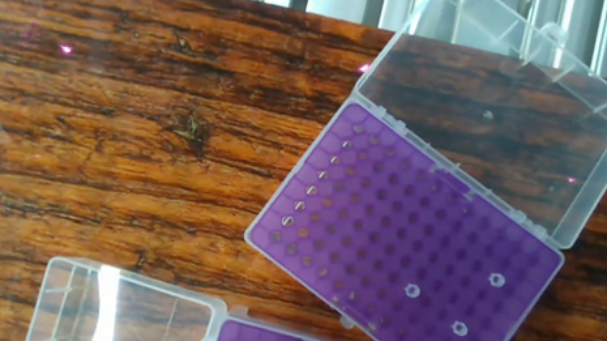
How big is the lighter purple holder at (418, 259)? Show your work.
Real size ≈ 12.2 cm
Opposite edges: (294, 169), (514, 331)
Size in the image = sqrt((514 - 294)^2 + (331 - 169)^2) = 273 px
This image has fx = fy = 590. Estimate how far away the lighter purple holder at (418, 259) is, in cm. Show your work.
Distance = focal length * real size / size in the image = 590 * 12.2 / 273 = 26.4 cm
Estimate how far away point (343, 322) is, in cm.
30.8
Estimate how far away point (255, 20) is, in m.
0.31
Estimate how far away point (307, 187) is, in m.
0.27
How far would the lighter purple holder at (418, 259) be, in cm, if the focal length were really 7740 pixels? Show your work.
Distance = focal length * real size / size in the image = 7740 * 12.2 / 273 = 345.9 cm
